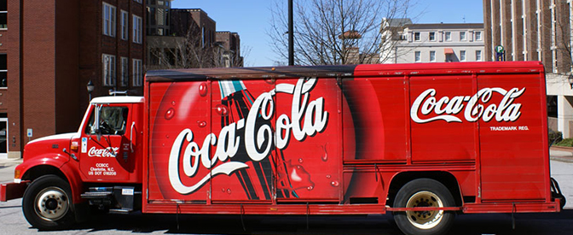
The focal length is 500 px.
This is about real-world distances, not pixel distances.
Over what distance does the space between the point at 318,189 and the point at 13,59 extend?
26.5m

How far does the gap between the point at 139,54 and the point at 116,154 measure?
31505 millimetres

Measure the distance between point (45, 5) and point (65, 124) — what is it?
7.02 m

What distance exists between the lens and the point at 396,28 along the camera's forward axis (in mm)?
16583

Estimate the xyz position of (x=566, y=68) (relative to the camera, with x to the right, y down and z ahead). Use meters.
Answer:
(18.40, -3.19, 32.87)

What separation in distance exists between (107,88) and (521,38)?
39.4 meters

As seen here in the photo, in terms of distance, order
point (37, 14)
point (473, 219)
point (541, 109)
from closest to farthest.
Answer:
point (541, 109)
point (473, 219)
point (37, 14)

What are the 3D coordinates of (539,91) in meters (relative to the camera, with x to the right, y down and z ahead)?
(4.06, -0.42, 8.03)

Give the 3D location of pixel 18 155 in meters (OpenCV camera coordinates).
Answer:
(-15.24, 2.13, 28.62)

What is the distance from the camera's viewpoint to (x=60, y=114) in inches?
1166

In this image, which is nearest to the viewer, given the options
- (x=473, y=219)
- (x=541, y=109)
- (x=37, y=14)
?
(x=541, y=109)

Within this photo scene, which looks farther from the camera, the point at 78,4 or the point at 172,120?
the point at 78,4

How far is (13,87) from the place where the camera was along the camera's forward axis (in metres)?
28.7

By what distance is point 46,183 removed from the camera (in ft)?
30.2

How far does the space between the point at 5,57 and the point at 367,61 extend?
22.9 meters

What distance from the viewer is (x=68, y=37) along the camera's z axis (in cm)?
3087

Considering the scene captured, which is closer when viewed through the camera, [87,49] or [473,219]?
[473,219]

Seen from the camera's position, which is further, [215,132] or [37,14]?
[37,14]

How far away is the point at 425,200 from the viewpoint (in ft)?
26.8

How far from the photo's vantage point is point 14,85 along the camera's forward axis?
28.7 metres

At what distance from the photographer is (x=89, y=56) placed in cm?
3249

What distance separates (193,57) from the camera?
106 ft

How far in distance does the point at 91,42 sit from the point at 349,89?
28250 mm
